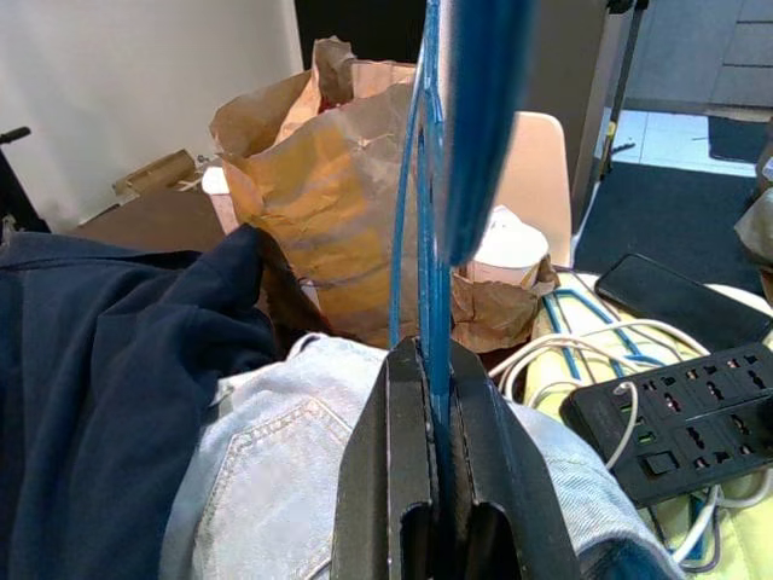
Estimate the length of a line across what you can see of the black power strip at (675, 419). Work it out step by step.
Actual size ≈ 8.9 cm
Edge pixels: (662, 367), (694, 490)
Size in pixels = √((694 − 662)² + (490 − 367)²) = 127 px
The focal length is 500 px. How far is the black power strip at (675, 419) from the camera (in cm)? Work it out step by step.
Depth = focal length × actual size / size in pixels = 500 × 8.9 / 127 = 35.0 cm
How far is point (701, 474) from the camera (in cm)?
32.1
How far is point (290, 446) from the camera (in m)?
0.22
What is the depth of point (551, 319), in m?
0.51
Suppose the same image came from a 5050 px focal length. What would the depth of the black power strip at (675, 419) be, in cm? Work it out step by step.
Depth = focal length × actual size / size in pixels = 5050 × 8.9 / 127 = 353.9 cm
